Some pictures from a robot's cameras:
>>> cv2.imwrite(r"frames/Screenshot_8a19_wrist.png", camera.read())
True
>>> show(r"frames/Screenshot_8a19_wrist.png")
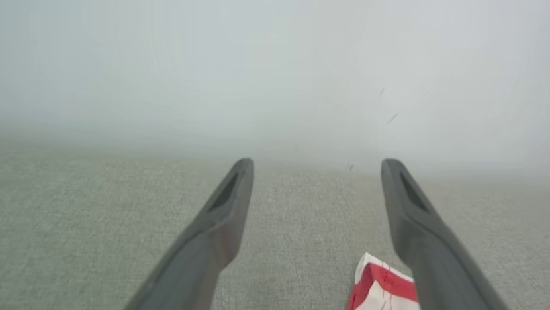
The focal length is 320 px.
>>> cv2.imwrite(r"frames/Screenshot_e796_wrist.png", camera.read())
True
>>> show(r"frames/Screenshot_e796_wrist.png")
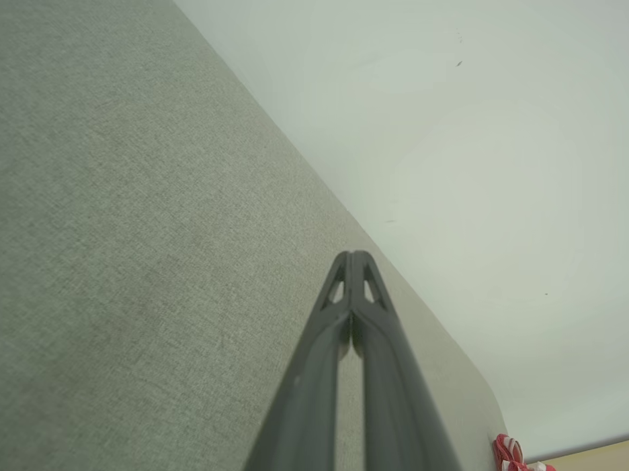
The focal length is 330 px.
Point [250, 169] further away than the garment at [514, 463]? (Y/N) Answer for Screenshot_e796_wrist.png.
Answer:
N
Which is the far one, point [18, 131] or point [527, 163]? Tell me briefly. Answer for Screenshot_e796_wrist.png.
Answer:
point [527, 163]
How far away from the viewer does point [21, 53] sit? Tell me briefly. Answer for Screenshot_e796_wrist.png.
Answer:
Somewhere near 18.5 cm.
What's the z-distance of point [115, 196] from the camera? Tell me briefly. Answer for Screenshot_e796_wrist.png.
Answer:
Point [115, 196] sits about 18.6 cm away.
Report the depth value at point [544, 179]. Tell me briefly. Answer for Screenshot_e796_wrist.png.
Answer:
Approximately 54.7 cm.
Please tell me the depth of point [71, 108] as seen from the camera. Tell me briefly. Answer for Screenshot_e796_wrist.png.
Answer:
It's 19.1 cm away.
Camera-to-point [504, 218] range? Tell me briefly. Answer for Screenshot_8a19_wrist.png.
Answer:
It's 25.0 cm away.
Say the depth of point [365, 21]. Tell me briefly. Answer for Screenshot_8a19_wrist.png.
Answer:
About 33.5 cm.
